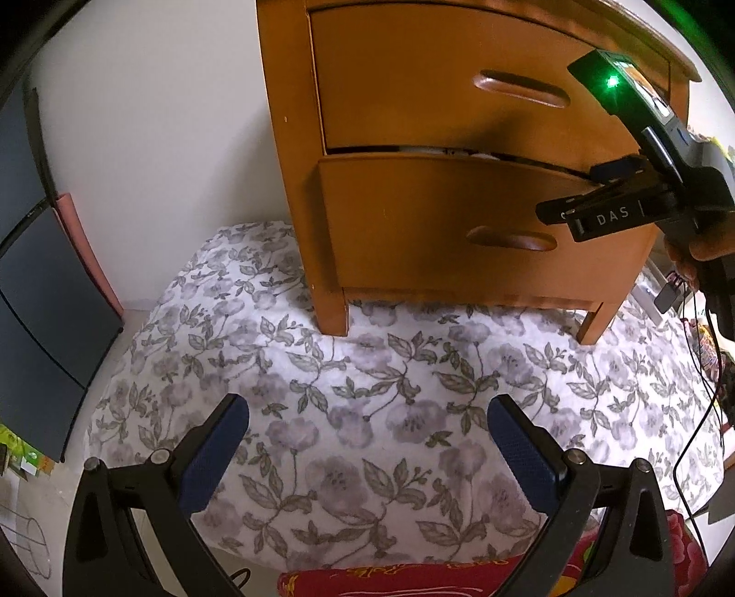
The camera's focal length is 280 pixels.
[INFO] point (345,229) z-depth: 10.4in.
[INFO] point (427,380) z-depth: 14.4in.
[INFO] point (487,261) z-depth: 10.6in.
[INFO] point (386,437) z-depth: 12.5in.
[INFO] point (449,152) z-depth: 9.1in.
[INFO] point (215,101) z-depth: 18.7in.
